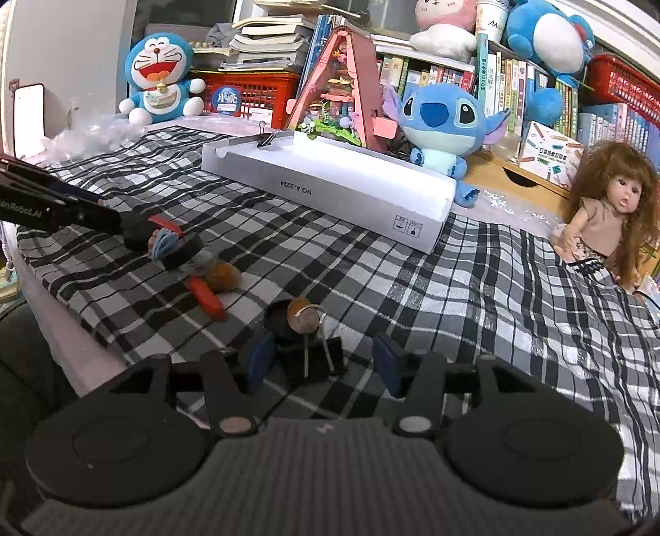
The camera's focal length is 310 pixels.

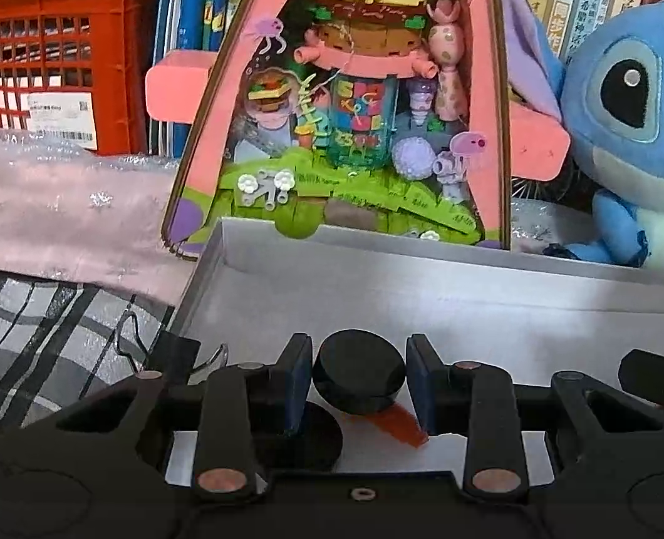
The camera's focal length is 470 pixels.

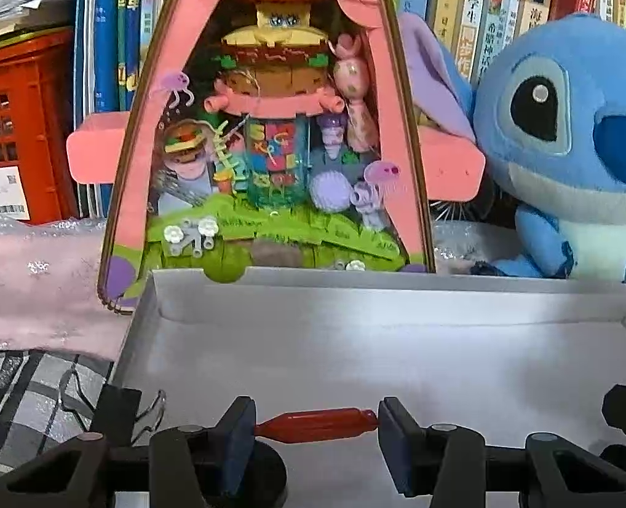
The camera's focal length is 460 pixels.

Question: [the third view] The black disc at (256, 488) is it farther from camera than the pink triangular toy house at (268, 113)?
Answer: Nope

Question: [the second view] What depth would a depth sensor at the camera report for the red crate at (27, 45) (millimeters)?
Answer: 245 mm

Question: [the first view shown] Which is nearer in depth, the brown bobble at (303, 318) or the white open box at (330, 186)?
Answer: The brown bobble

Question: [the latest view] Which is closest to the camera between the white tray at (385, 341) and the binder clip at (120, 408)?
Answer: The binder clip

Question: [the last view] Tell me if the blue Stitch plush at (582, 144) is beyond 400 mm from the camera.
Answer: Nope

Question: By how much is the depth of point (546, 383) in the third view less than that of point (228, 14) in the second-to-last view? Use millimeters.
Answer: 51 mm

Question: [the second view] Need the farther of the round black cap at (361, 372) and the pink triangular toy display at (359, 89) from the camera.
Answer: The pink triangular toy display

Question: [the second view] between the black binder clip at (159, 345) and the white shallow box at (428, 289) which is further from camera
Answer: The white shallow box

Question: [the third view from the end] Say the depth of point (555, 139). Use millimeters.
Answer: 404 mm

